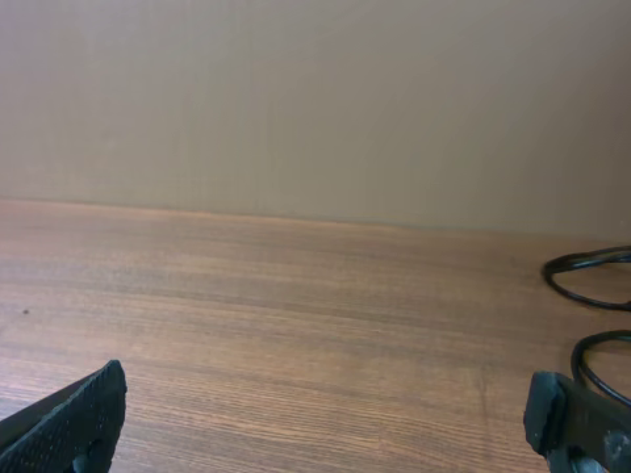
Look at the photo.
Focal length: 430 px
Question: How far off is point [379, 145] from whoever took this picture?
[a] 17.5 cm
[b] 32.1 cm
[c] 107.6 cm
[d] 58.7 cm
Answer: d

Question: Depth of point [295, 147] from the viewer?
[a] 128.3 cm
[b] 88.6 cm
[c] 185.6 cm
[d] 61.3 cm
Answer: d

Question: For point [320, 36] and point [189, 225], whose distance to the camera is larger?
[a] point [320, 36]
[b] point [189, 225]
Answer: b

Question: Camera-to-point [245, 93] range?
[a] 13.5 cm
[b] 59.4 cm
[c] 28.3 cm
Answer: b

